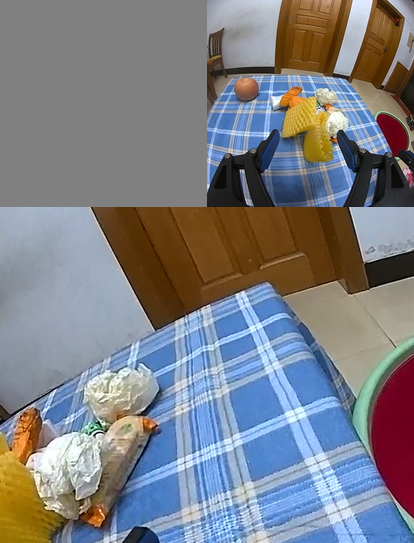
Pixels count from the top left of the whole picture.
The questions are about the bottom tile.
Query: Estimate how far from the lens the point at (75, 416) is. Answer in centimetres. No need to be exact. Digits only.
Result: 42
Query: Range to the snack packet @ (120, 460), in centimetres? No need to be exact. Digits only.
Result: 27
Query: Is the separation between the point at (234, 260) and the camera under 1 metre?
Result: No.
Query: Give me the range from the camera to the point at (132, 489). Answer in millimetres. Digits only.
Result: 269
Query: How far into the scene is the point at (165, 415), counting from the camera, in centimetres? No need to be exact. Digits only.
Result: 33
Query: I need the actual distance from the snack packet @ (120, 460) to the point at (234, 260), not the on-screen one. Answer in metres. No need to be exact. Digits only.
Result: 1.63
